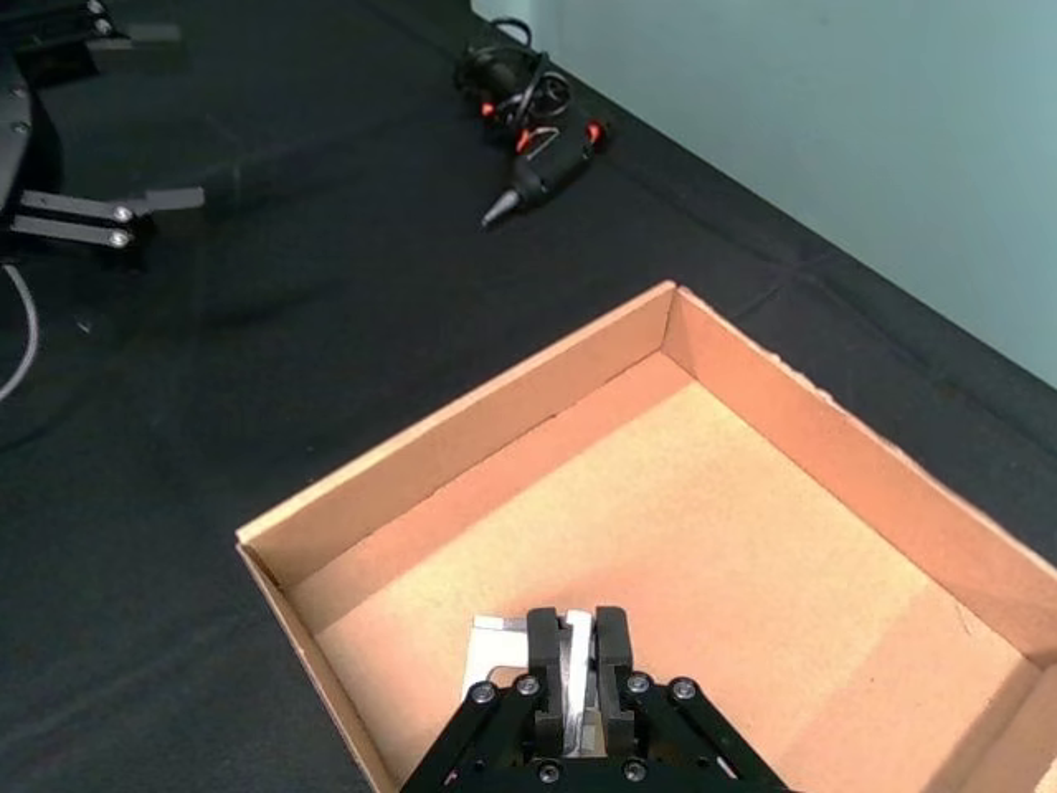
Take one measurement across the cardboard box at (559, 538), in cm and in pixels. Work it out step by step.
Real size ≈ 25.4 cm
Edge pixels: (240, 538), (1013, 538)
Size in the image = 1013 − 240 = 773 px
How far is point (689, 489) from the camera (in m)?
0.266
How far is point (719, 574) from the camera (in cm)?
24.5
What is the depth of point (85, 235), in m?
0.216
